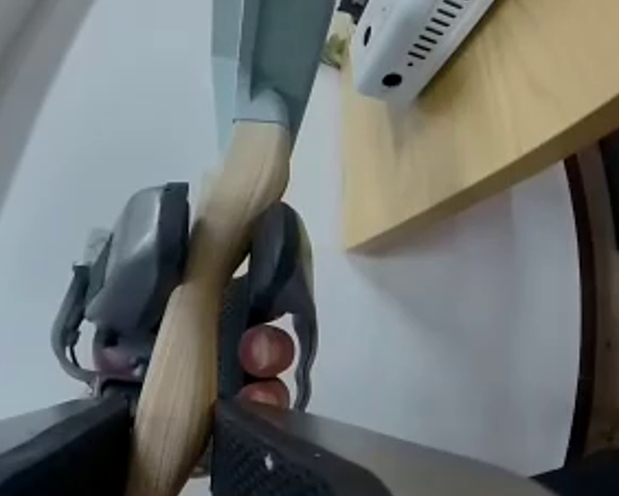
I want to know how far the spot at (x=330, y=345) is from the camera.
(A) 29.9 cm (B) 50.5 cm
(B) 50.5 cm
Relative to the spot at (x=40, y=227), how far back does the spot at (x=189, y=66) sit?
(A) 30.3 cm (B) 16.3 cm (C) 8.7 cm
(B) 16.3 cm
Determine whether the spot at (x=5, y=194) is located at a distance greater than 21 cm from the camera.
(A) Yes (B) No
(A) Yes
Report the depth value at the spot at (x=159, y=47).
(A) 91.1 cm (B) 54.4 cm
(B) 54.4 cm
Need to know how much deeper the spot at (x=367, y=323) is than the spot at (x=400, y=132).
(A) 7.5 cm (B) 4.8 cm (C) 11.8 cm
(C) 11.8 cm
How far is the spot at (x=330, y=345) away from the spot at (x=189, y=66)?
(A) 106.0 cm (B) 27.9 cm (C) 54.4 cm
(C) 54.4 cm
